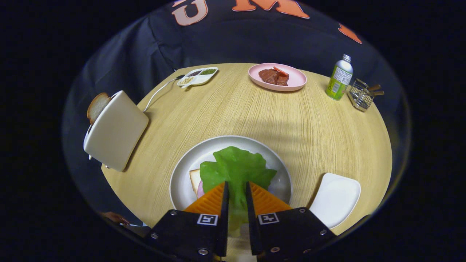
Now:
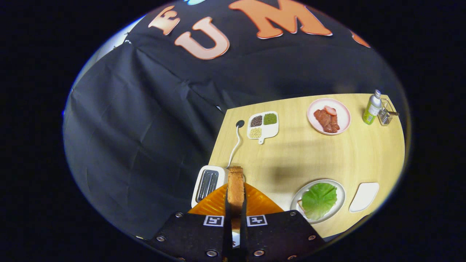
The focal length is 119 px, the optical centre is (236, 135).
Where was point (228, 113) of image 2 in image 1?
[176, 71]
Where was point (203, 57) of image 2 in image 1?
[182, 24]
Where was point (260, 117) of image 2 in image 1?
[200, 71]
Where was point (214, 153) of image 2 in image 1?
[141, 101]
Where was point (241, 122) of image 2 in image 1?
[182, 76]
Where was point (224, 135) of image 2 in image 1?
[160, 87]
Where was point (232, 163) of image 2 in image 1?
[149, 108]
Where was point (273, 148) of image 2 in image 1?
[194, 95]
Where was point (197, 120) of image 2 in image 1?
[149, 78]
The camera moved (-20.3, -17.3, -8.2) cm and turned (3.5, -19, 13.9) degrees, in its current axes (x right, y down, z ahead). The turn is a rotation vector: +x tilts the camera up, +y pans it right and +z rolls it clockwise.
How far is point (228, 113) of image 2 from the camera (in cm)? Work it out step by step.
Match in image 1: (176, 71)
Lens distortion: too large to triangulate
Depth ~ 80.0 cm
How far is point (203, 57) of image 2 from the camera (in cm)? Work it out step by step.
Match in image 1: (182, 24)
Lens distortion: too large to triangulate
Depth ~ 55.7 cm
